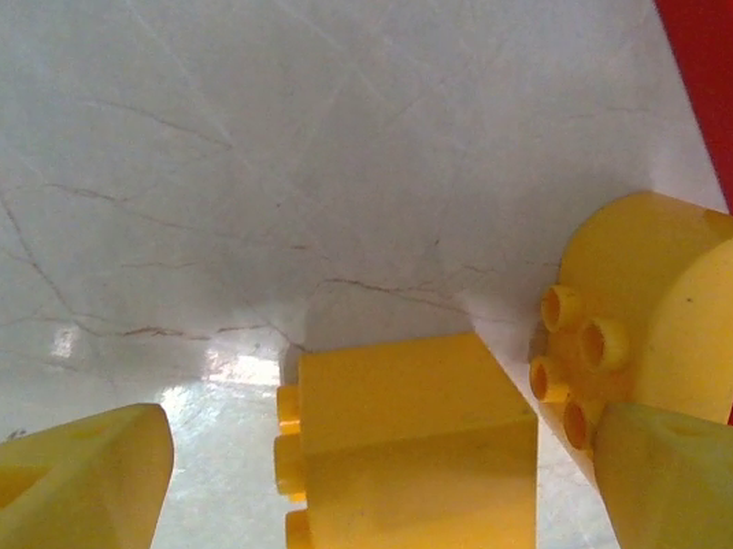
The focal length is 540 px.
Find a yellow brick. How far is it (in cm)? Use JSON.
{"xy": [407, 447], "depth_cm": 8.3}
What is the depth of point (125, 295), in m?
0.102
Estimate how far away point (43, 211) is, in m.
0.096
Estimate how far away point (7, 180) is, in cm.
9.4
